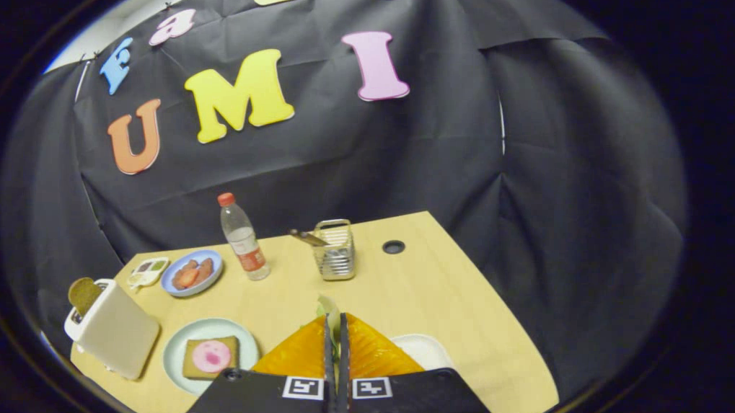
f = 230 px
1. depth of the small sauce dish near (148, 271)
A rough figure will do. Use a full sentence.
The camera depth at the small sauce dish near (148, 271) is 47 centimeters.
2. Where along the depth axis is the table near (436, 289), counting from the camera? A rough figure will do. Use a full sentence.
The table near (436, 289) lies at roughly 40 centimeters from the camera.
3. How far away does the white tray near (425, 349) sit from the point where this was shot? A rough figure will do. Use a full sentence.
Along the camera's viewing axis, the white tray near (425, 349) is 26 centimeters out.
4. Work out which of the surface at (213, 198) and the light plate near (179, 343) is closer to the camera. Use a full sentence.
Between the surface at (213, 198) and the light plate near (179, 343), the lens is nearest to the light plate near (179, 343).
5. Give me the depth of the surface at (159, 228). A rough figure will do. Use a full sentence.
The depth of the surface at (159, 228) is 67 centimeters.
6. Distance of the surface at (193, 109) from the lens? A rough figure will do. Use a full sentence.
The surface at (193, 109) appears at a camera distance of 57 centimeters.
